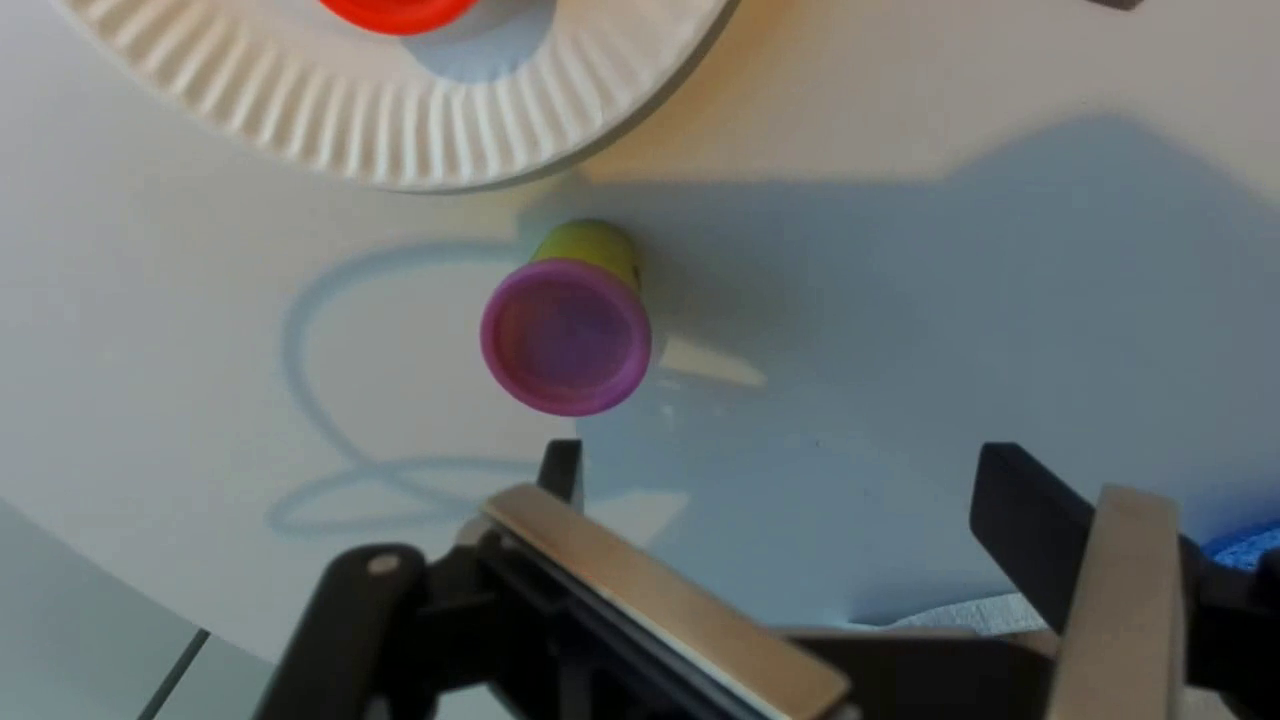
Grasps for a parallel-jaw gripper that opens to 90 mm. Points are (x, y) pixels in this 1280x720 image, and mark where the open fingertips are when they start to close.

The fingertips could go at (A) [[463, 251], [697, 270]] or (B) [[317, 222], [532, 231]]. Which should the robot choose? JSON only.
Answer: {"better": "A", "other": "finger_hits_object"}

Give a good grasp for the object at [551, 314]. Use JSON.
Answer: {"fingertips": [[471, 265], [684, 335]]}

